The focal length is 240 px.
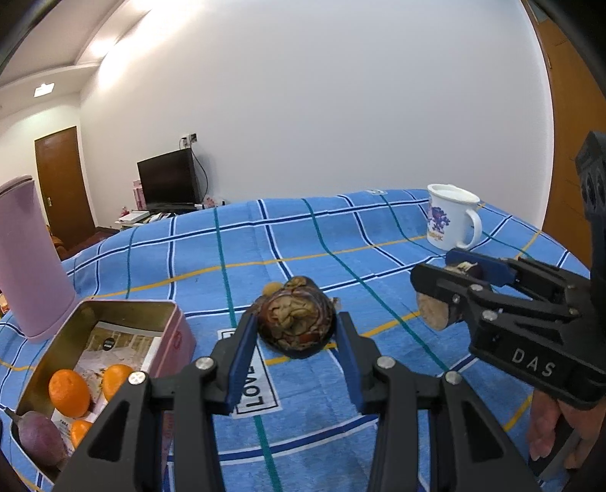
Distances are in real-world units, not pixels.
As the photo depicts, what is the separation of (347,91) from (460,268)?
1.29m

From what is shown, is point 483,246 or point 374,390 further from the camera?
point 483,246

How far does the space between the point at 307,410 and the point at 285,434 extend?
25mm

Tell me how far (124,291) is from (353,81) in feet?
4.45

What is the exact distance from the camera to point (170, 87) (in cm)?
138.9

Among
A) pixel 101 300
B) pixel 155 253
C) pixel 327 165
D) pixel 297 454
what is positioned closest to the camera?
pixel 297 454

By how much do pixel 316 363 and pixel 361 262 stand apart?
17.3 centimetres

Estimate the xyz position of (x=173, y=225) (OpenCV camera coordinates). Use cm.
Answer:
(-21.3, -3.6, 34.2)

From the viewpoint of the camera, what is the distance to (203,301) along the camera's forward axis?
0.25 meters

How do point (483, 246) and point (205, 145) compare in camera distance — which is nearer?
point (483, 246)

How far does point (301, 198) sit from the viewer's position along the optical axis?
0.41 metres

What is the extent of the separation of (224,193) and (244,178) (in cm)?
22.3

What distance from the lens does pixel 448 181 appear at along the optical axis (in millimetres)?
1077

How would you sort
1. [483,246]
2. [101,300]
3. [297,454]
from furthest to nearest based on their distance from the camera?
[483,246], [101,300], [297,454]

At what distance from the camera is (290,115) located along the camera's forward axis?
1246 mm

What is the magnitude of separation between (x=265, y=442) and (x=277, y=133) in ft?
4.84

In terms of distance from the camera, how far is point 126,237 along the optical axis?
31.7 cm

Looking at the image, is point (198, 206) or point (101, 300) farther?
point (198, 206)

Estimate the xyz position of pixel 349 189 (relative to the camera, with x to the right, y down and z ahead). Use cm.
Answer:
(27.3, -33.2, 132.8)

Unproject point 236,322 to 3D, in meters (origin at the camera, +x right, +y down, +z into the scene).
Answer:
(-0.067, 0.078, 0.221)

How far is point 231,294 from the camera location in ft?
0.86

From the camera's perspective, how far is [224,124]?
4.619 feet

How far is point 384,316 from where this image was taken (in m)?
0.22
